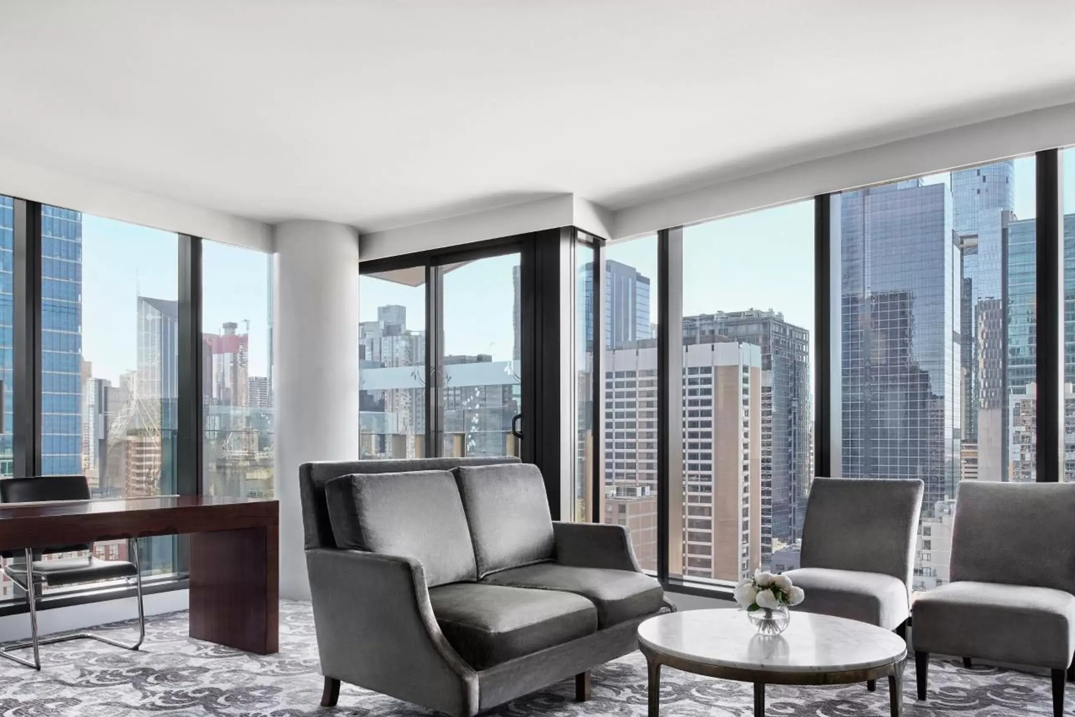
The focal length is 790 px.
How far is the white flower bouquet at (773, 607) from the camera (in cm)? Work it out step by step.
Edges: (738, 583), (788, 624)
Actual size: about 21.8 cm
Size in pixels = sqrt((788 - 738)^2 + (624 - 583)^2) = 65 px
Depth = focal length * actual size / size in pixels = 790 * 21.8 / 65 = 265.0 cm
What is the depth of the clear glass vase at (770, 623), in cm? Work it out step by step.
Edges: (747, 618), (790, 616)
Actual size: about 14.4 cm
Size in pixels = sqrt((790 - 747)^2 + (618 - 616)^2) = 43 px
Depth = focal length * actual size / size in pixels = 790 * 14.4 / 43 = 264.6 cm
